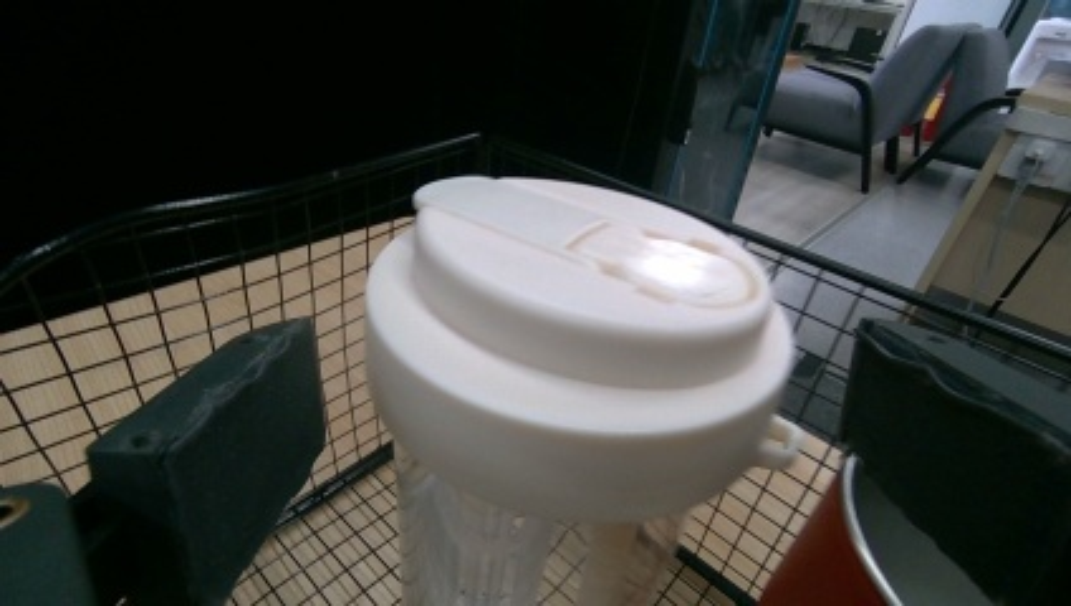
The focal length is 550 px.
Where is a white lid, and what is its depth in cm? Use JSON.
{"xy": [582, 334], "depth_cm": 8.2}
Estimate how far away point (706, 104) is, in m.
1.433
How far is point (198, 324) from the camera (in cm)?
36.5
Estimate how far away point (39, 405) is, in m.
0.298
